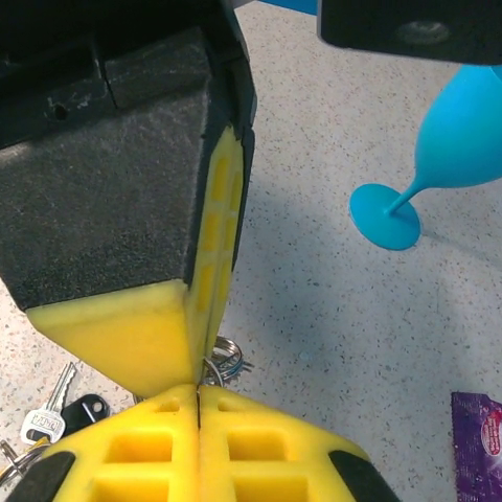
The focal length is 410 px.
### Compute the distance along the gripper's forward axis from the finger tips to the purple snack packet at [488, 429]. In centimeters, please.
14.2 cm

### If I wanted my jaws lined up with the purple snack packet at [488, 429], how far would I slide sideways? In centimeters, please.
right: 21.3 cm

